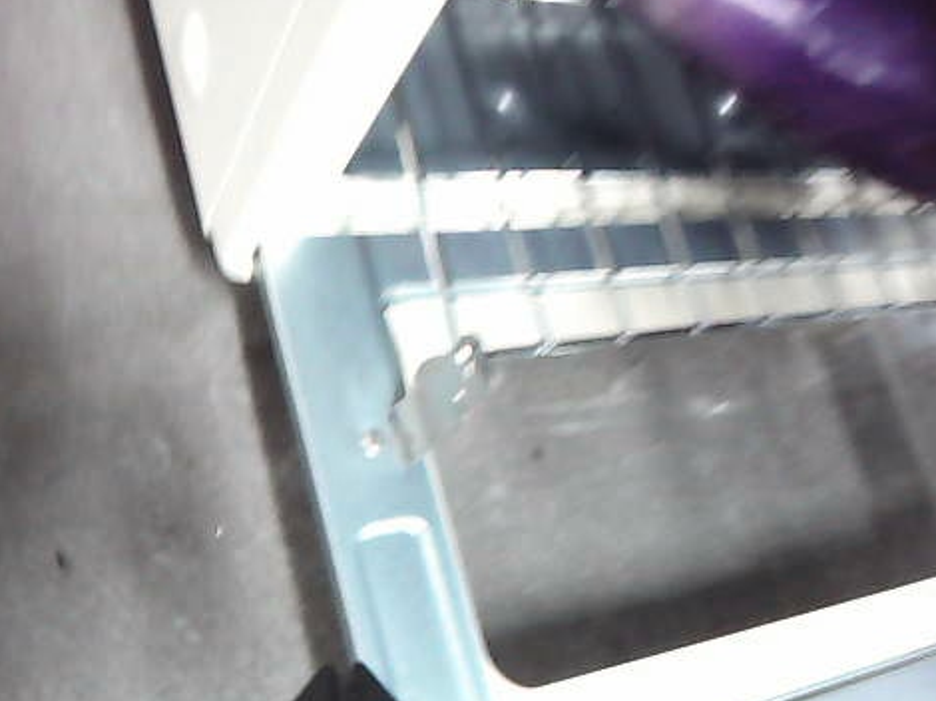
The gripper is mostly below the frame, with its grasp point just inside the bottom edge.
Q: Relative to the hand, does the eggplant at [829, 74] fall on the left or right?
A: right
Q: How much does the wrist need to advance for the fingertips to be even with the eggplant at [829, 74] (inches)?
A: 6.7
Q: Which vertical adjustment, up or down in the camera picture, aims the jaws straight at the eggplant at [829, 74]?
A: up
